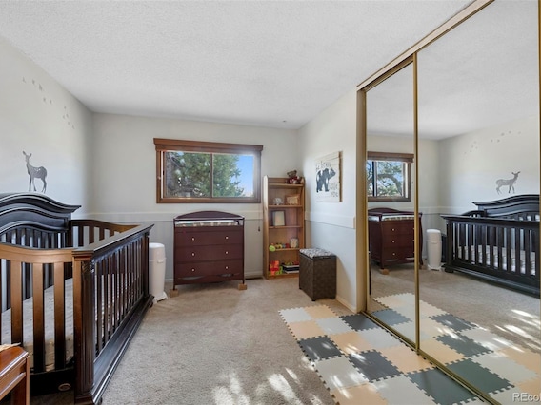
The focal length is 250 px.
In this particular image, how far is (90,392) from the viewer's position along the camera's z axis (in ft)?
4.68

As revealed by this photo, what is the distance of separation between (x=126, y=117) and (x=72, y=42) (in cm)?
174

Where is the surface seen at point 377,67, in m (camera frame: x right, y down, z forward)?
(0.99, -1.25, 2.30)

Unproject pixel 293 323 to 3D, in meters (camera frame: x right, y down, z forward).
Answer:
(0.23, 1.19, 2.45)

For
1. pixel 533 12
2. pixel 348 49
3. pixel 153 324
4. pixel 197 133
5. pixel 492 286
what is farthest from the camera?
pixel 197 133

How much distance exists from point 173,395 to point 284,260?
2715 millimetres

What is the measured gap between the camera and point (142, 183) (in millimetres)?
3629

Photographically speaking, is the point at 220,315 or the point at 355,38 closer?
the point at 355,38

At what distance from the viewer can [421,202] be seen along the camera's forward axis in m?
2.05

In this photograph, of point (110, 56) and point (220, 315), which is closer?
point (110, 56)

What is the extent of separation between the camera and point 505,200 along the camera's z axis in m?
1.50

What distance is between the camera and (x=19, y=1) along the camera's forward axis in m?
1.52

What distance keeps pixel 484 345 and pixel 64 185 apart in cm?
399

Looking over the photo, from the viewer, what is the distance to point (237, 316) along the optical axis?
8.58 feet

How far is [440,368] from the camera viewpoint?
1.77 m

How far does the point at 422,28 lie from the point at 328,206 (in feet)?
6.66

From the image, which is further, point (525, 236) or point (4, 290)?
point (4, 290)

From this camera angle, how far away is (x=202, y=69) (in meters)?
2.33

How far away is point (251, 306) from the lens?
9.35ft

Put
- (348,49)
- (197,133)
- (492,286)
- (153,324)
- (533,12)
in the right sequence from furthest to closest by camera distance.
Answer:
(197,133), (153,324), (348,49), (492,286), (533,12)

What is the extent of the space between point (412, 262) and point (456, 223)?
46cm

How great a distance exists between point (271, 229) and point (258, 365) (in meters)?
2.35

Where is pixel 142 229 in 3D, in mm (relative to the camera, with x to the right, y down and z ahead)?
(-1292, 274, 2506)
